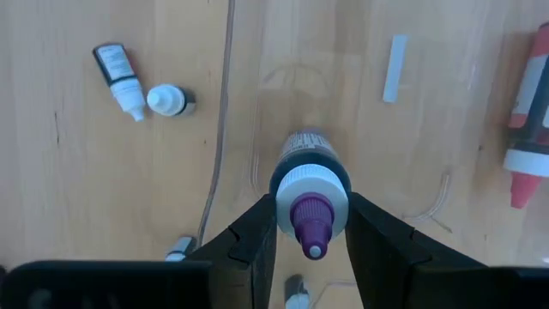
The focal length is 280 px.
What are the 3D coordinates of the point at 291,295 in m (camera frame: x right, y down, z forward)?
(0.010, 0.097, 0.194)

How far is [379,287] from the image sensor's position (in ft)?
0.24

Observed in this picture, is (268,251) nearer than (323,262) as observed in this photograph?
Yes

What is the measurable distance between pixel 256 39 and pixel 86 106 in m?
0.12

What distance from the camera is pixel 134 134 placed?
192mm

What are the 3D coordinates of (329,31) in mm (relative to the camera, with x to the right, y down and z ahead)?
(35, -84, 185)

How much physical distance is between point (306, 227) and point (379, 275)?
0.03 m

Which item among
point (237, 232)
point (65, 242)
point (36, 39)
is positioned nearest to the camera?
point (237, 232)

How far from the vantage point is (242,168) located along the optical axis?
0.20m

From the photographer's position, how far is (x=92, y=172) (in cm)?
19.5

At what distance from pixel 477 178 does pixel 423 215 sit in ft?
0.16

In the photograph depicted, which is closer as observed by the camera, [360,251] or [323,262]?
[360,251]

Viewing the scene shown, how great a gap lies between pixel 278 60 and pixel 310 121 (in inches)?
1.85

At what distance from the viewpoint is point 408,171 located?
0.20 meters

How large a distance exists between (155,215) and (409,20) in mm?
224

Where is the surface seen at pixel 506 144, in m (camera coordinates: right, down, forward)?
(0.168, -0.009, 0.200)

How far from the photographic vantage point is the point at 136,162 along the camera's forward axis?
0.20 meters

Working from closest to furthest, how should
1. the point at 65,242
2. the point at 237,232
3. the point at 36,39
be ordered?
the point at 237,232 → the point at 36,39 → the point at 65,242

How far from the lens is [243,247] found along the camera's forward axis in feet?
0.21

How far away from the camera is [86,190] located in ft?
0.65

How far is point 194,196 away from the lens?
20.1 cm

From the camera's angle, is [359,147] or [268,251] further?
[359,147]

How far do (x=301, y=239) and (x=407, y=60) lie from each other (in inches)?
6.33
